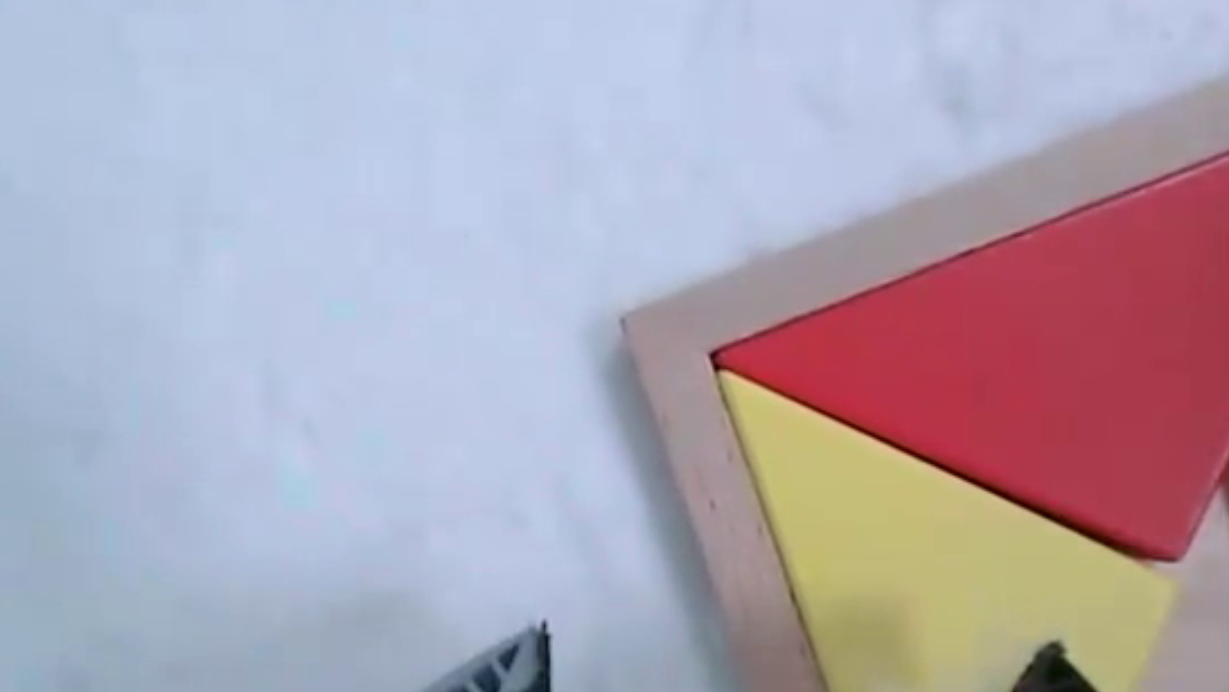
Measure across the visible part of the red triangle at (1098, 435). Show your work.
Real span ≈ 4.6 cm
Opposite edges: (1019, 232), (1146, 558)
Apparent span = √((1146 − 1019)² + (558 − 232)²) = 350 px
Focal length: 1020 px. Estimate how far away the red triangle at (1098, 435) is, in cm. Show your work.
Depth = focal length × real span / apparent span = 1020 × 4.6 / 350 = 13.4 cm
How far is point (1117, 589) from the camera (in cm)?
13.4
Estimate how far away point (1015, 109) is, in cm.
14.5
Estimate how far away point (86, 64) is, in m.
0.163
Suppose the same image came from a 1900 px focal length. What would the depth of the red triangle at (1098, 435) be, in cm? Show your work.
Depth = focal length × real span / apparent span = 1900 × 4.6 / 350 = 25.0 cm
